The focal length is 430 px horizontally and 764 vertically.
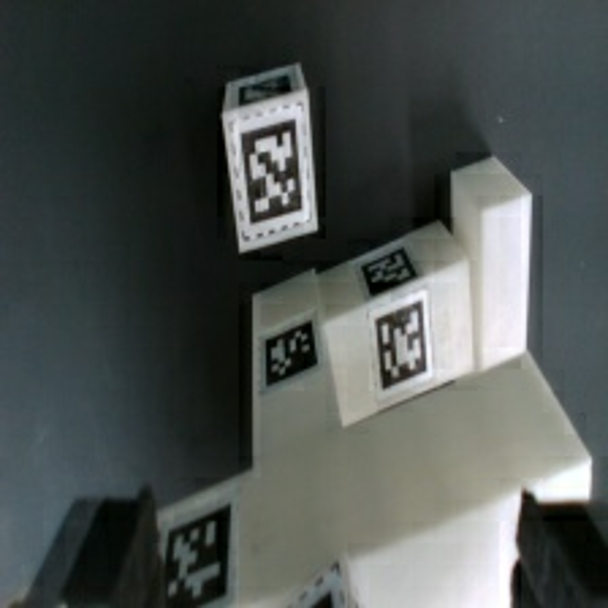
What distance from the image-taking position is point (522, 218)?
0.173 meters

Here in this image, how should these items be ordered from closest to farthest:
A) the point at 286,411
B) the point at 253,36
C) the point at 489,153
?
the point at 286,411 < the point at 253,36 < the point at 489,153

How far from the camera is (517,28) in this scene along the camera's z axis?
18.4cm

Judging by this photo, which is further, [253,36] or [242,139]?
[253,36]

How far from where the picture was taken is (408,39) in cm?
18.0

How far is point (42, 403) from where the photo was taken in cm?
20.2

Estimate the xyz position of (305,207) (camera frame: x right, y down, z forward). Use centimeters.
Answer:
(-0.1, -1.9, 16.1)

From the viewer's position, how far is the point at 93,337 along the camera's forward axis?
0.644 ft

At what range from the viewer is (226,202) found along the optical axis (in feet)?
0.616

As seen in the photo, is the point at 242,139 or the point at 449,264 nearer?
the point at 242,139

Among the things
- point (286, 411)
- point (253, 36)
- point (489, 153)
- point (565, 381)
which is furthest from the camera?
point (565, 381)

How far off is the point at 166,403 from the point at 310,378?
0.088 metres

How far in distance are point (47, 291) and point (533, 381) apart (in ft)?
0.629

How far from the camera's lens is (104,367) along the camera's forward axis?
201 mm

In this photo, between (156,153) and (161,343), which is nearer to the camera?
(156,153)

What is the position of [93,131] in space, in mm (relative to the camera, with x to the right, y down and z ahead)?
(-87, -38, 174)

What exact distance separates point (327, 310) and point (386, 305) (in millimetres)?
25

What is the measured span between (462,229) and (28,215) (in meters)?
0.186

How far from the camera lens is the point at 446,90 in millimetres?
187

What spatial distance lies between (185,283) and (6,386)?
0.087 meters

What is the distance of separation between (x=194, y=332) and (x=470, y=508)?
13.4 cm

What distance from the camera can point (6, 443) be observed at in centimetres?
20.5

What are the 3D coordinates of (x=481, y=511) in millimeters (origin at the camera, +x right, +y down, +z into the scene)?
(45, 31, 111)
